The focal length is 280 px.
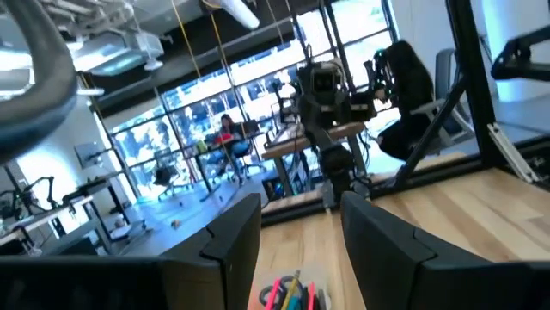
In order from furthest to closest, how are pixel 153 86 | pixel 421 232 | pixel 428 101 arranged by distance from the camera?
pixel 153 86, pixel 428 101, pixel 421 232

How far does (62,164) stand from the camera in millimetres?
3769

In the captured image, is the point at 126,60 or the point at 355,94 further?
the point at 126,60

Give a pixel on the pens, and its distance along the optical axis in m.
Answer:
(290, 295), 0.429 m

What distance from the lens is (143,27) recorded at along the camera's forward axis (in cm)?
431.2

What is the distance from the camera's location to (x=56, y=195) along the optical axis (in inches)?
134.88

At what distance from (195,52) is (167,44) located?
1.706 ft

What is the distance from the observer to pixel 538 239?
412mm

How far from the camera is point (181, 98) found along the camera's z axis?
182.96 inches

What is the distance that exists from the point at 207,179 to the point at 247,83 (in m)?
1.657

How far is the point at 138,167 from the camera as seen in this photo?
188.36 inches

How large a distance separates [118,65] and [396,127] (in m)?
4.528

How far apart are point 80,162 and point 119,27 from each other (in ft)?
6.592

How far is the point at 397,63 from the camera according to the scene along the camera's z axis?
2169 mm

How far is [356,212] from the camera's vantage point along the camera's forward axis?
0.088 metres

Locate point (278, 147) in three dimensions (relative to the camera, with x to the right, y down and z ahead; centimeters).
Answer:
(0.8, -7.6, 212.5)

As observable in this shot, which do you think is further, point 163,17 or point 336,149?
point 163,17

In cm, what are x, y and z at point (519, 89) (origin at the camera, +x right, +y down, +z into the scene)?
(308.7, -87.1, 349.8)
